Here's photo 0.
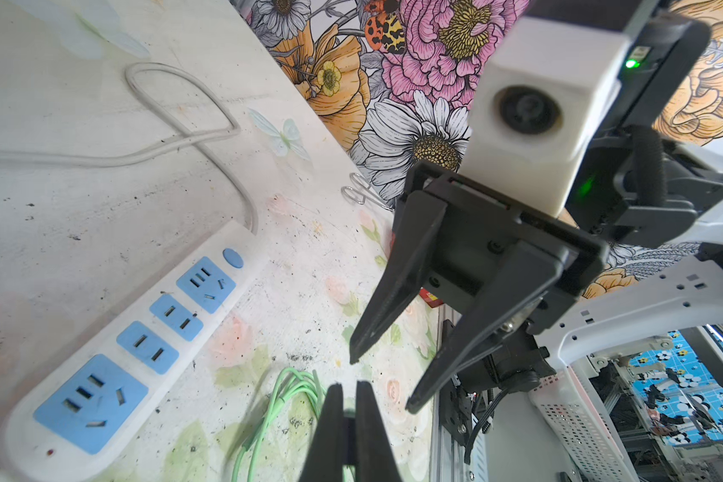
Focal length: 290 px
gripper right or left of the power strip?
right

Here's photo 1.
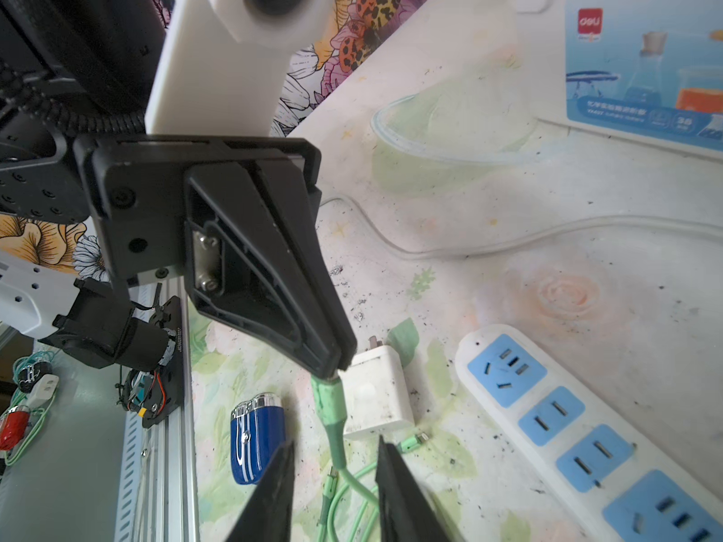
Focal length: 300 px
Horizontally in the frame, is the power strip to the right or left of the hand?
right

